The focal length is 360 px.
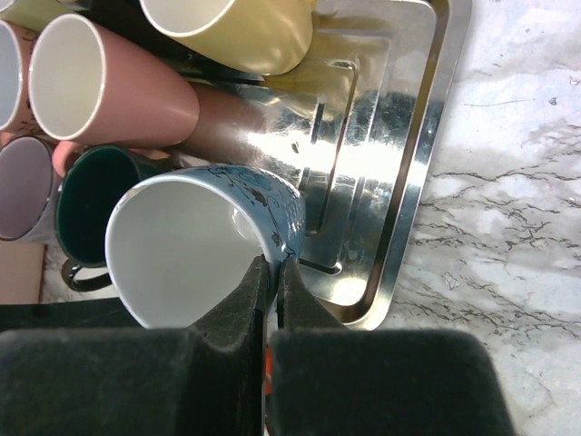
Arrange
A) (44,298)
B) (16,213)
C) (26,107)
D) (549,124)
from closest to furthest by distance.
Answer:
(549,124) < (26,107) < (16,213) < (44,298)

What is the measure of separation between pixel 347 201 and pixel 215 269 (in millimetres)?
109

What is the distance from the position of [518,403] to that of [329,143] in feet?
0.692

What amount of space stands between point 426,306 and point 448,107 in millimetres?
133

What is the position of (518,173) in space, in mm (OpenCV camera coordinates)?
(138, -29, 216)

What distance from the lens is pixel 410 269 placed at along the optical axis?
24.5 centimetres

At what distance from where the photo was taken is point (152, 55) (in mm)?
272

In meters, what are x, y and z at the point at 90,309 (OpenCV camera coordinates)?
(-0.106, 0.046, 0.184)

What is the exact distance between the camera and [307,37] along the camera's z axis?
25.7 cm

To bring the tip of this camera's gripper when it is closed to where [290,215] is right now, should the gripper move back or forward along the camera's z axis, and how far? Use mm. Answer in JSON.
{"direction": "forward", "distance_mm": 24}

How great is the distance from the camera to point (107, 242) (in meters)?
0.160

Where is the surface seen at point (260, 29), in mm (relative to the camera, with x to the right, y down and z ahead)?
(-19, -111, 206)

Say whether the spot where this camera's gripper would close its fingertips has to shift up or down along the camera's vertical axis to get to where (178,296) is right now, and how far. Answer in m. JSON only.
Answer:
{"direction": "down", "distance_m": 0.020}

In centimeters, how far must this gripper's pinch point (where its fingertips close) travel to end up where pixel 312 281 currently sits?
13.1

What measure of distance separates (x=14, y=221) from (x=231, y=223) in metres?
0.203

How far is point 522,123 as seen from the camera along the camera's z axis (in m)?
0.214

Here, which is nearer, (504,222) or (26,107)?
(504,222)

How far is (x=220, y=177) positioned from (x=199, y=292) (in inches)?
3.01

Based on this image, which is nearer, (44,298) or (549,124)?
(549,124)

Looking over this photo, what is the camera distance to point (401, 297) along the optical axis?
249 mm

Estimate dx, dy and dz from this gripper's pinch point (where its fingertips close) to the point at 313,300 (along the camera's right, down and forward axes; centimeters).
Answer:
(1.1, 0.3, -5.1)

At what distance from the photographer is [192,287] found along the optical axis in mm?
194

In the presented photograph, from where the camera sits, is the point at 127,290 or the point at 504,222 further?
the point at 504,222

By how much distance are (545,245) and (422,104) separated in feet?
0.376

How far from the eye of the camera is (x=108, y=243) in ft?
0.525

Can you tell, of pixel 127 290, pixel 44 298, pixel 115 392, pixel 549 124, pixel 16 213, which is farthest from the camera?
pixel 44 298

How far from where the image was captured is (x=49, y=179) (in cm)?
27.3
